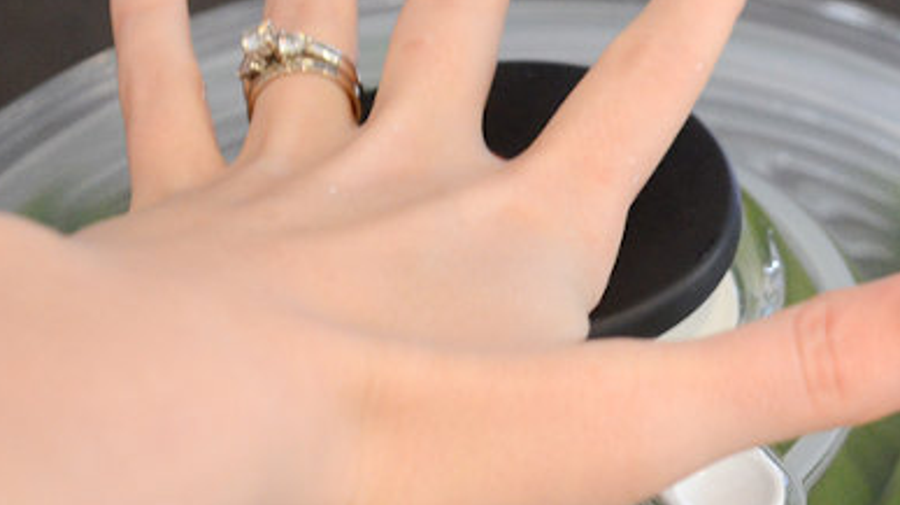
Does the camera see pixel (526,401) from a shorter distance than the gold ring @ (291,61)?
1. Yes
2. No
1.
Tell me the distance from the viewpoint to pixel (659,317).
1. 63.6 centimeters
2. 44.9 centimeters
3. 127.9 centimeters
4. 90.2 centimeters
2.
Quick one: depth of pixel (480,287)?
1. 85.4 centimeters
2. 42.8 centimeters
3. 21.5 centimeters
2.
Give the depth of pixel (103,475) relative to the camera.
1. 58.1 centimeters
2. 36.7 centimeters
2.
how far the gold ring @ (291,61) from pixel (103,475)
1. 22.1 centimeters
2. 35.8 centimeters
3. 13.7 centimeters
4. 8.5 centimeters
3.
